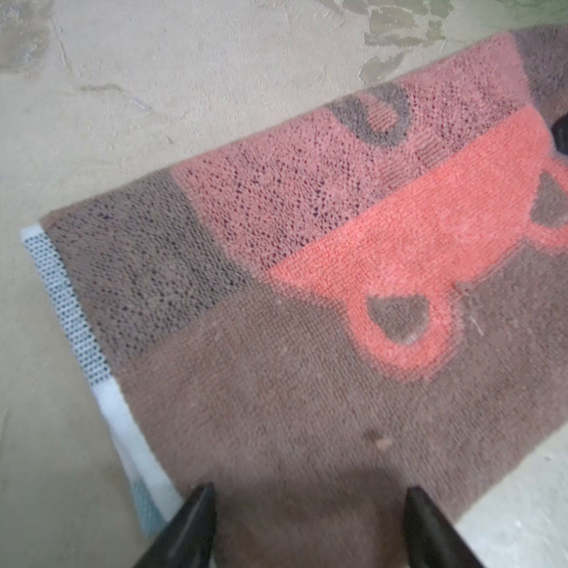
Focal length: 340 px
[request] Up or down from the gripper's aim in the wrist cam: how far to the towel at (351, 302)?
[reply] Up 0.03 m.
[request] What advance is still needed to bring the fingertips level with the towel at (351, 302)?
[reply] 0.04 m.
